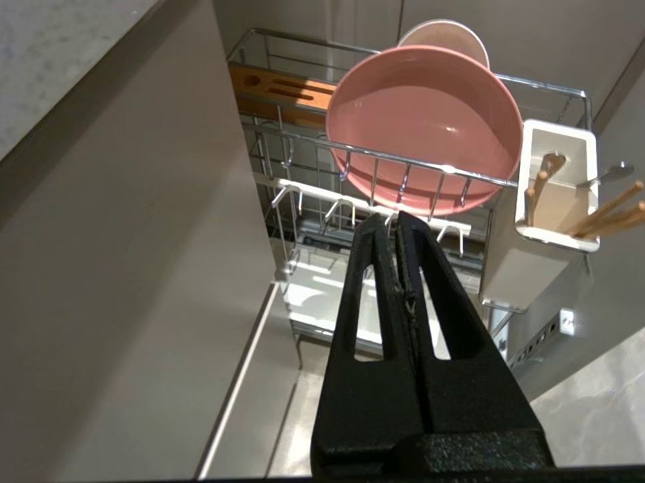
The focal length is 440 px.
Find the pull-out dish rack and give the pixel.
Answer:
(554, 92)

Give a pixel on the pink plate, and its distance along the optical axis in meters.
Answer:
[424, 125], 0.460 meters

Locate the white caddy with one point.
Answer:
(556,182)

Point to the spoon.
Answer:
(608, 175)

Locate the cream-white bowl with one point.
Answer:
[444,31]

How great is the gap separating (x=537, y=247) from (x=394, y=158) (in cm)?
17.1

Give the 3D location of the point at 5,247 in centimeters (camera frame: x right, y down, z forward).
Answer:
(-11.9, 0.2, 17.4)

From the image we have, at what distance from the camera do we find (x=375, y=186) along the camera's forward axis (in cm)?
51.5

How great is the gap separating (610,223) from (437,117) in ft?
0.642

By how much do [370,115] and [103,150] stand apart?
0.315 metres

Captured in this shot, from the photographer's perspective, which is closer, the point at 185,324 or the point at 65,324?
the point at 65,324

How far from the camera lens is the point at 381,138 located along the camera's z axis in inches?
19.02

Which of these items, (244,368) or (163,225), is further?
(244,368)

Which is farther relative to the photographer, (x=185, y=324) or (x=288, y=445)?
(x=288, y=445)

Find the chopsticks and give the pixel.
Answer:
(610,220)

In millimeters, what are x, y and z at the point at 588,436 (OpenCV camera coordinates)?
(500, 368, 778)

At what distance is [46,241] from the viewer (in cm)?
19.1

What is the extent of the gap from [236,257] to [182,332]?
8.7cm

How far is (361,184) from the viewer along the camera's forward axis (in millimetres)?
520

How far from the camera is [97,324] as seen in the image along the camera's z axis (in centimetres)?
23.3

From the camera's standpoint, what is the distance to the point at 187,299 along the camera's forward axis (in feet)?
1.053

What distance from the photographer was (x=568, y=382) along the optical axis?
828 millimetres

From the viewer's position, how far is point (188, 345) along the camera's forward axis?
33.9 cm
